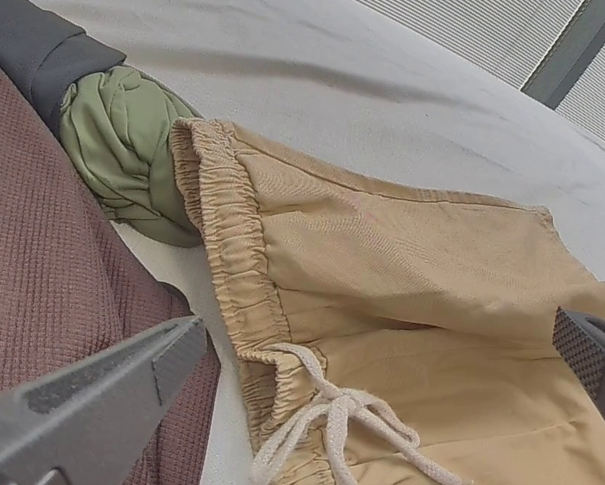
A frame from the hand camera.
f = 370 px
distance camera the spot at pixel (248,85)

36.0 centimeters.

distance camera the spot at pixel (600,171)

81.2 centimeters.

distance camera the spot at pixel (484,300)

19.1 centimeters.

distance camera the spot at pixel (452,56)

94.1 centimeters.

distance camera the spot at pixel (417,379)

21.2 centimeters.

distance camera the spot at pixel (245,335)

18.9 centimeters.

